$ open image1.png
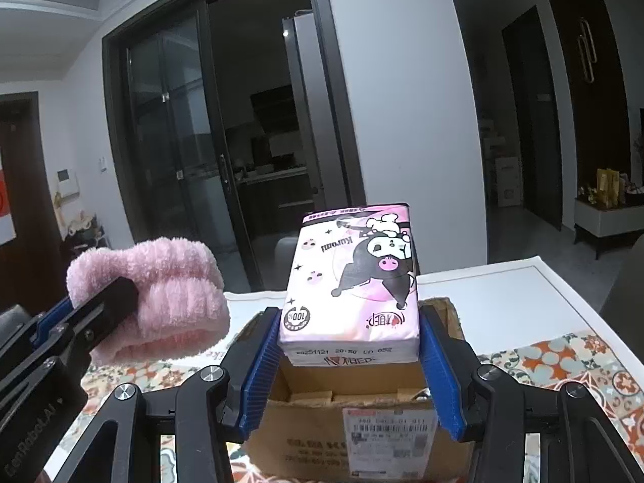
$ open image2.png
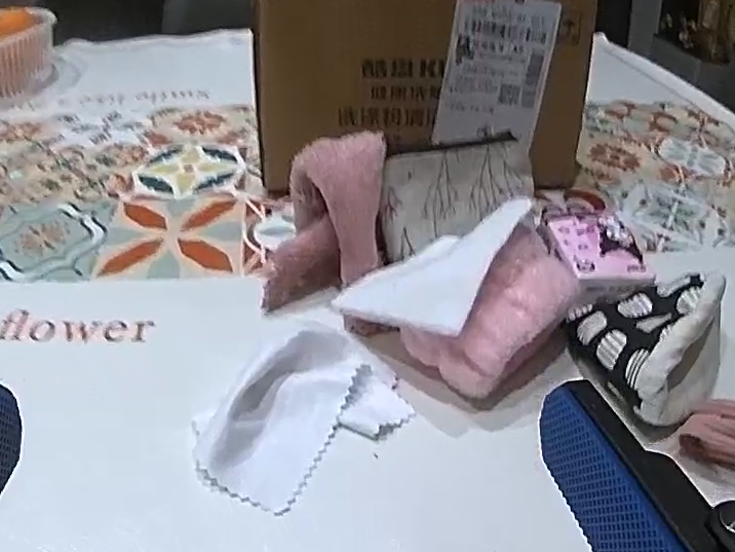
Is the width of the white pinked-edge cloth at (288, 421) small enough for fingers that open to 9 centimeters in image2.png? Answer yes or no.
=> Yes.
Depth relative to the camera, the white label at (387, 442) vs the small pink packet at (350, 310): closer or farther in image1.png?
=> Farther.
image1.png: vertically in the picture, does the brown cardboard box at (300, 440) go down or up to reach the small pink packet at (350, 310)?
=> Up.
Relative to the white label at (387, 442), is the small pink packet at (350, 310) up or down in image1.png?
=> Up.
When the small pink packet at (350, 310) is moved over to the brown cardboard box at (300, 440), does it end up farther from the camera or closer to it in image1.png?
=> Farther.
